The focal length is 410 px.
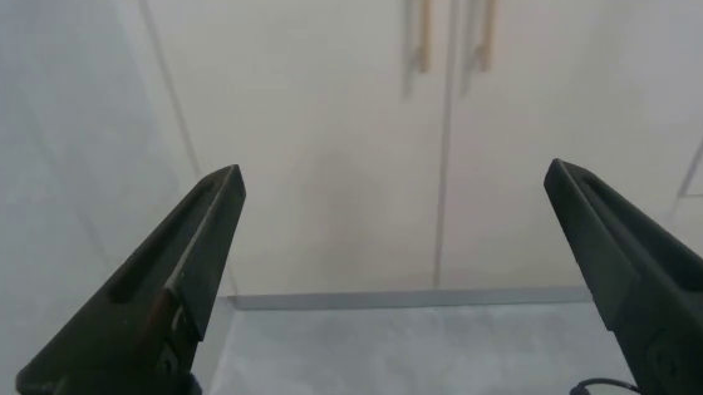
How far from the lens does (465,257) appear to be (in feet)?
2.530

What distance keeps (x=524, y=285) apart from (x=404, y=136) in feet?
1.410

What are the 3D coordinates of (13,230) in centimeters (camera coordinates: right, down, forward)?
(-32.0, 3.1, 39.1)

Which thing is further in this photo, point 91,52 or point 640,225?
point 91,52

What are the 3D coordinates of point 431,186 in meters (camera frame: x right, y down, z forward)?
(0.136, -0.018, 0.680)

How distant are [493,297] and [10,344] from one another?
2.634ft

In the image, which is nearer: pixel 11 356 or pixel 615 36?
pixel 11 356

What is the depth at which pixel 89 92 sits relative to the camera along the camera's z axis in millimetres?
489

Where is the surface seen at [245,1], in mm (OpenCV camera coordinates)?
(-135, -252, 523)

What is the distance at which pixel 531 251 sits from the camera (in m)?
0.761

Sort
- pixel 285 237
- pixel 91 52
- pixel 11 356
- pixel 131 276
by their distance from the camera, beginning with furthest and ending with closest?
pixel 285 237 > pixel 91 52 > pixel 11 356 > pixel 131 276

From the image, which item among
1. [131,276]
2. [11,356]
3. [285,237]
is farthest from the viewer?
[285,237]

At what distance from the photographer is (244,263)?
0.777 metres

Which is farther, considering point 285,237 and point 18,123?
point 285,237

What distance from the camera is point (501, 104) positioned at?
59.5 centimetres

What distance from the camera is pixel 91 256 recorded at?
0.492m

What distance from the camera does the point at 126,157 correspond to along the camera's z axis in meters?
0.551

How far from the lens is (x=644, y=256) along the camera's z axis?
8.3 cm

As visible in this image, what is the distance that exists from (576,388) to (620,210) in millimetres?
794

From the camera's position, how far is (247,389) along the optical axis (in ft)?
2.541

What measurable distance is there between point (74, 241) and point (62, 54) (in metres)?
0.208

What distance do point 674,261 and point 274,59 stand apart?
1.810ft

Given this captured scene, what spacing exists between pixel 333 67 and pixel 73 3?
31.2 centimetres
